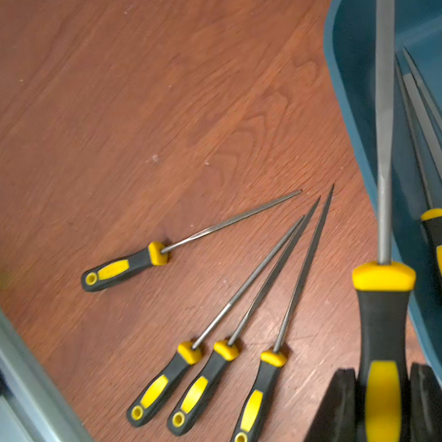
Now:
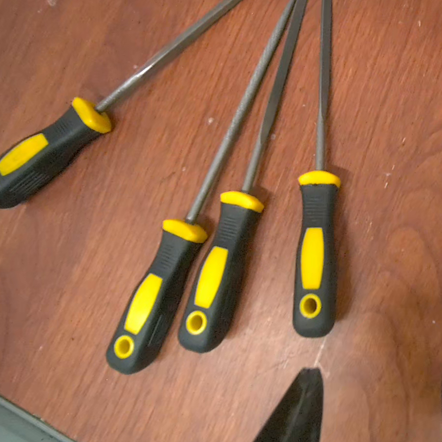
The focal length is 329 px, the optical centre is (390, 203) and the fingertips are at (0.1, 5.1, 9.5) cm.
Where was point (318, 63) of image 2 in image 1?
[298, 273]
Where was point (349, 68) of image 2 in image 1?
[316, 284]
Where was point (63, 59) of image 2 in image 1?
[152, 201]
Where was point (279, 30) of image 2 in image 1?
[282, 240]
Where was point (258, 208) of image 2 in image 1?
[234, 358]
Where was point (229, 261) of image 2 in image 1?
[207, 388]
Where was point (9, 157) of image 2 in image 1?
[106, 269]
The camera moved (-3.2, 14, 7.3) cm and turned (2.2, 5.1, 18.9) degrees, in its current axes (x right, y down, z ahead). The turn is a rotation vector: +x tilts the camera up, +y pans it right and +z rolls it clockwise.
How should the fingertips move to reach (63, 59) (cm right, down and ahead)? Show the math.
In image 1: (152, 201)
Lens distortion: small
Without the rotation = (152, 201) rotated by (-2.2, -5.1, -18.9) degrees = (119, 302)
Disparity in y = 302 - 59 = 243 px
Pixels from centre = 302 - 203 = 99 px
Depth = (focal length * move down - pixels from centre * move ahead) / disparity = (329 * 14 - 99 * 7.3) / 243 = (4606 - 722.7) / 243 = 3883.3 / 243 = 16.0 cm
Right of the camera ~ -15.9 cm
Down from the camera ~ -6.6 cm
Offset = (right, down, depth) - fingertips = (-15.9, -6.6, 16.0) - (0.1, 5.1, 9.5) = (-16.0, -11.7, 6.5) cm
Between the fingers? no
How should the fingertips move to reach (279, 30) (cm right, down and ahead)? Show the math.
In image 1: (282, 240)
Lens distortion: small
Without the rotation = (282, 240) rotated by (-2.2, -5.1, -18.9) degrees = (269, 293)
Disparity in y = 293 - 30 = 263 px
Pixels from centre = 293 - 203 = 90 px
Depth = (focal length * move down - pixels from centre * move ahead) / disparity = (329 * 14 - 90 * 7.3) / 263 = (4606 - 657) / 263 = 3949 / 263 = 15.0 cm
Right of the camera ~ -5.1 cm
Down from the camera ~ -7.4 cm
Offset = (right, down, depth) - fingertips = (-5.1, -7.4, 15.0) - (0.1, 5.1, 9.5) = (-5.2, -12.5, 5.5) cm
Between the fingers? no
